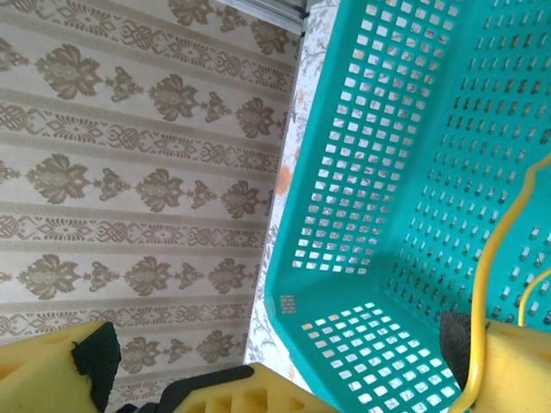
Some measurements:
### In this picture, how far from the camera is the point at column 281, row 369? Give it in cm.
approx. 46 cm

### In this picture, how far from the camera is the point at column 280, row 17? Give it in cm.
approx. 54 cm

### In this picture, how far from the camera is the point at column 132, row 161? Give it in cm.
approx. 49 cm

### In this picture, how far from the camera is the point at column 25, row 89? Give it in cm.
approx. 42 cm

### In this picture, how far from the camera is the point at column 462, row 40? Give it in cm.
approx. 27 cm

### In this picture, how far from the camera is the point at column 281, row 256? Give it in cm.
approx. 29 cm

